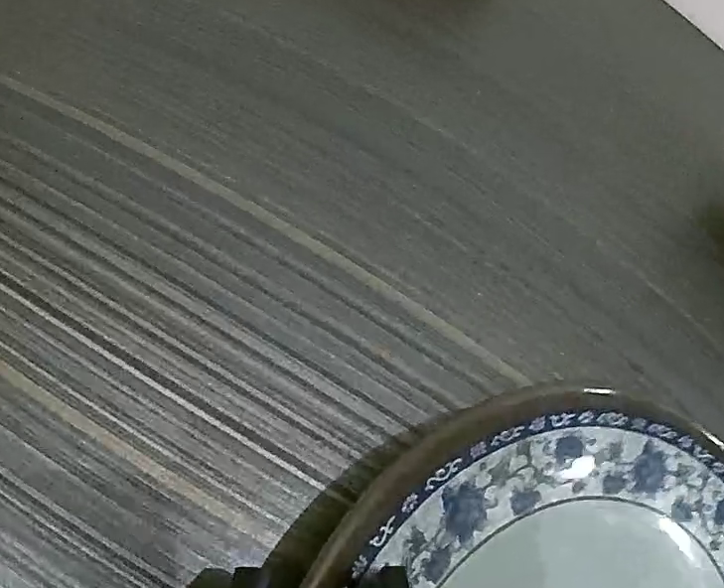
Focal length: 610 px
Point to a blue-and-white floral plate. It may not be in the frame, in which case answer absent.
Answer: (x=583, y=580)
